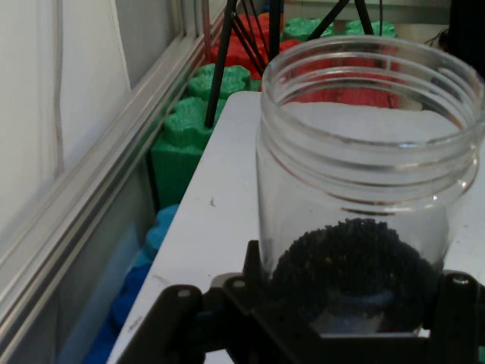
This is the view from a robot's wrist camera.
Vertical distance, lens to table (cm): 37.0
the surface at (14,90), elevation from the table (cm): 12.8
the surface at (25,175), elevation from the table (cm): 2.1
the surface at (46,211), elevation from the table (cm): 0.0
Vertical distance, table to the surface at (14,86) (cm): 13.2
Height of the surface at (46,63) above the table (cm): 13.1
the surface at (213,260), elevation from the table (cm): 0.0
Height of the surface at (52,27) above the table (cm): 16.9
